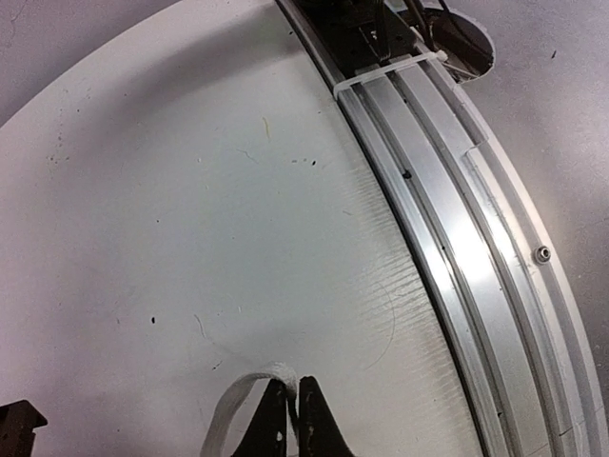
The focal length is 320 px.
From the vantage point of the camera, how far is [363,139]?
22.1 cm

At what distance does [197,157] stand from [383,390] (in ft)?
0.71

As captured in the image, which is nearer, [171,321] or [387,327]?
[387,327]

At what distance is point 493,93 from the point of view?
20.1cm

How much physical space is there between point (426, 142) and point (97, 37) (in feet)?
1.45

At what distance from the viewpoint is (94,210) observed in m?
0.26

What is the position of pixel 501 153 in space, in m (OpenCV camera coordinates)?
(0.140, -0.047, 0.187)

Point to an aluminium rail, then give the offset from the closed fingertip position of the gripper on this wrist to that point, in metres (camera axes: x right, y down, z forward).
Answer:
(458, 218), offset (0.100, -0.054, 0.091)

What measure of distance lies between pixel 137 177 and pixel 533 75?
345 mm

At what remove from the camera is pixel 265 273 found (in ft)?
0.69

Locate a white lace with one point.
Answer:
(224,405)

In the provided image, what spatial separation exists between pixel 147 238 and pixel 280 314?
4.77 inches

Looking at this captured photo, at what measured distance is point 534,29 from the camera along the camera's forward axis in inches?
8.23

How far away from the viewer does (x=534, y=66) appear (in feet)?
0.66

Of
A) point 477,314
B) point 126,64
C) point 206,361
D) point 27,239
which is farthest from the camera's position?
point 126,64

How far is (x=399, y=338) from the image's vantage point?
183 mm

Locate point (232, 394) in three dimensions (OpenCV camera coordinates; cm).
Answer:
(-4.2, 11.3, 19.0)

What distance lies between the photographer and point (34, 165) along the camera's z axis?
299mm

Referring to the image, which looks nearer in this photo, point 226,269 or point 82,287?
point 226,269
